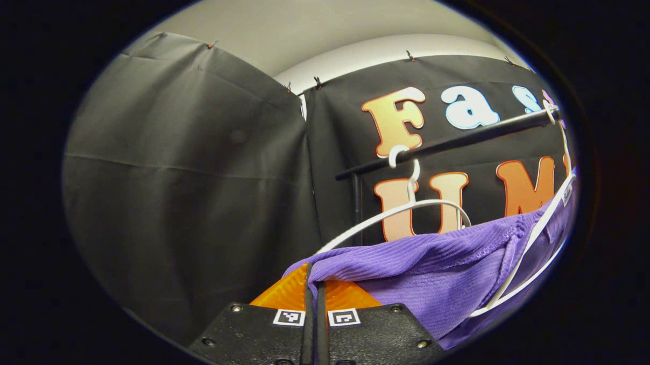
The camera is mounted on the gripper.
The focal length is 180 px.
<question>Of the purple ribbed garment @ (431,267) and the point at (249,301), which has the smaller depth?</question>
<answer>the purple ribbed garment @ (431,267)</answer>
<question>Find the depth of the point at (221,202).</question>
<answer>41.3 centimeters</answer>
<question>i need the depth for the point at (449,94)</question>
<answer>49.4 centimeters</answer>
